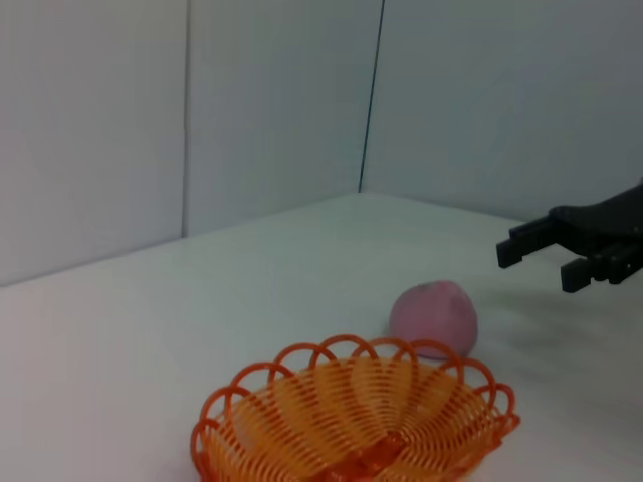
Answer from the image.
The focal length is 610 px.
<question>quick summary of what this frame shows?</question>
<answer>An orange woven basket and a pink peach-like object sit on a white surface in front of pale panels, with a dark gripper reaching in from the right.</answer>
<question>Between pixel <592, 467> and pixel <601, 317>, how much farther out is the latter? Round it.</question>
<answer>around 19 centimeters</answer>
<question>How far away does pixel <398, 210> sit from the point where this was shot? Round it.</question>
<answer>around 82 centimeters</answer>
<question>Depth reading at the basket located at <358, 422>? Round it.</question>
<answer>around 33 centimeters</answer>
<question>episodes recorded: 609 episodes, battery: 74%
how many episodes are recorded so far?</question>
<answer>609 episodes have been recorded.</answer>
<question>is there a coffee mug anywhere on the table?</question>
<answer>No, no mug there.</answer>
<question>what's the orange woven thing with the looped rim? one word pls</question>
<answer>Basket</answer>
